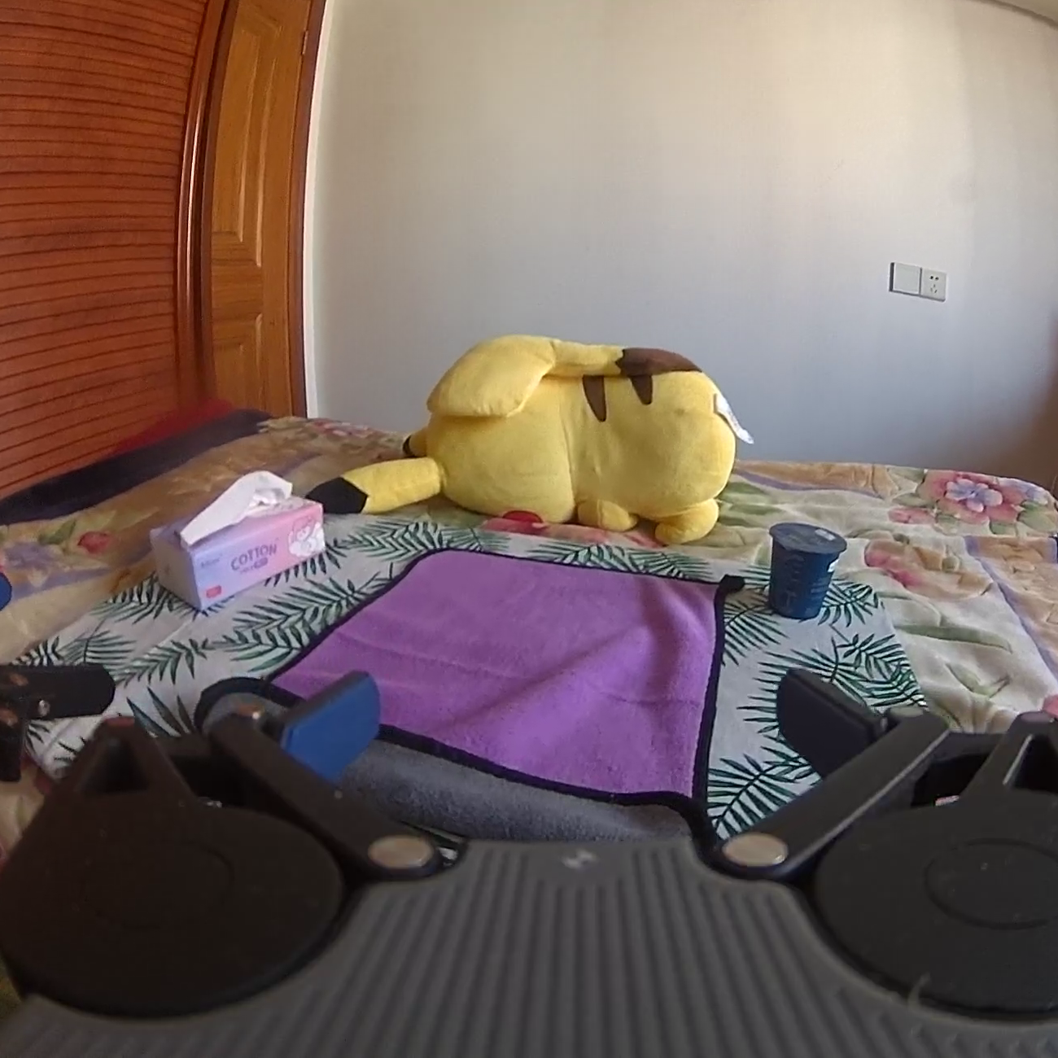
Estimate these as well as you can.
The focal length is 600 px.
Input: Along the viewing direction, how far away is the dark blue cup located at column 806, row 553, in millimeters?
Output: 447 mm
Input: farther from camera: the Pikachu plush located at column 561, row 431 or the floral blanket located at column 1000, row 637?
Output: the Pikachu plush
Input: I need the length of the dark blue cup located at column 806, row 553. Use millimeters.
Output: 79 mm
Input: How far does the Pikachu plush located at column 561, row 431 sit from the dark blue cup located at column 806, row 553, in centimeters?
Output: 33.2 cm
